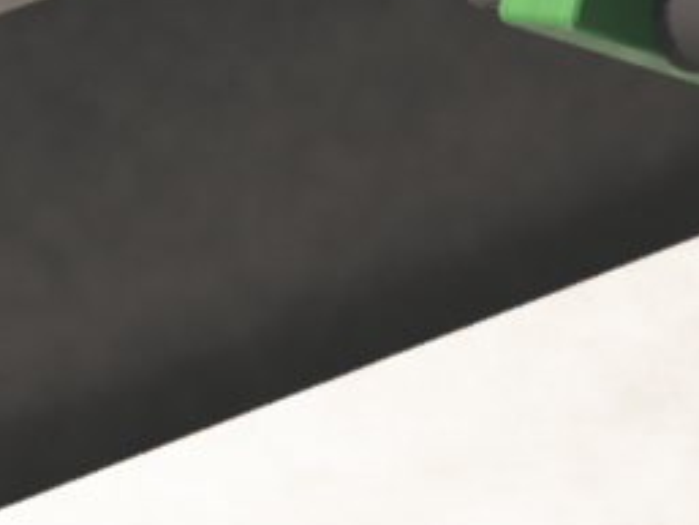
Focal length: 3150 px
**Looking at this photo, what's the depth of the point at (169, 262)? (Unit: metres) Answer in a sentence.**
Its depth is about 1.79 m.

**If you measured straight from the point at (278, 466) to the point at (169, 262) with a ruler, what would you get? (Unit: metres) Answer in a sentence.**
It comes to 0.13 m.

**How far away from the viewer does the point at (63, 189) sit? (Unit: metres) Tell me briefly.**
Around 1.73 m.

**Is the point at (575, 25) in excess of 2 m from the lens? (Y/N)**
N

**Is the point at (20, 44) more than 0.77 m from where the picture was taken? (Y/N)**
Y

